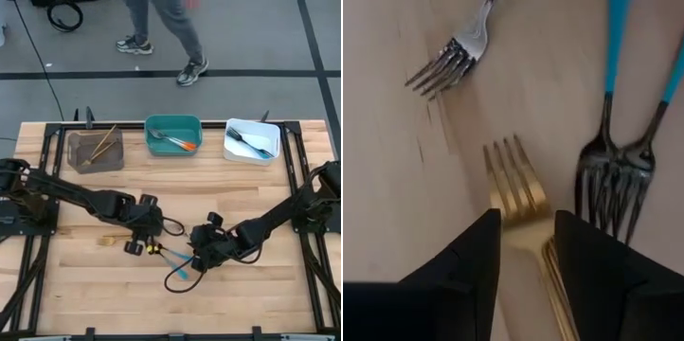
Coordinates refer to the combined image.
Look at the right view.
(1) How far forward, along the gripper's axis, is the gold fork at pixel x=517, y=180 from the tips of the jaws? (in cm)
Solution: around 5 cm
